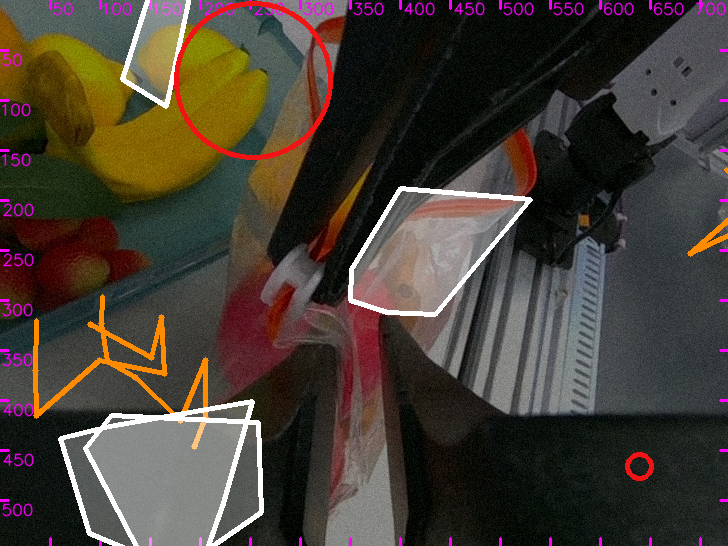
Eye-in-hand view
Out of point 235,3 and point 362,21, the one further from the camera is point 235,3.
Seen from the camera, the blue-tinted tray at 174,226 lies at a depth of 41 cm.
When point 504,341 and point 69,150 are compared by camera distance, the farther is point 504,341.
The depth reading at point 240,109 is 39 cm.
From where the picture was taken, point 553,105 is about 69 cm away.
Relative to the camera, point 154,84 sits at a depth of 44 cm.
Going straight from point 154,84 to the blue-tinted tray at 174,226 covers 14 cm.
